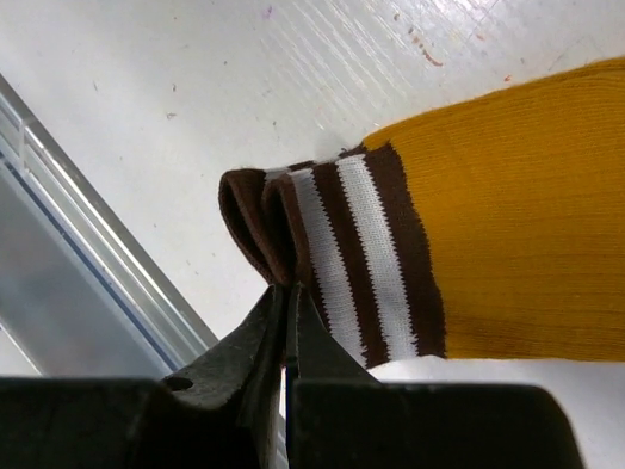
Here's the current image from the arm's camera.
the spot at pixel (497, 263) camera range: 13.3cm
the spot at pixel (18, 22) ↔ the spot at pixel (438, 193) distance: 25.5cm
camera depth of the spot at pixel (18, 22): 25.5cm
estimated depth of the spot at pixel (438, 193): 13.5cm
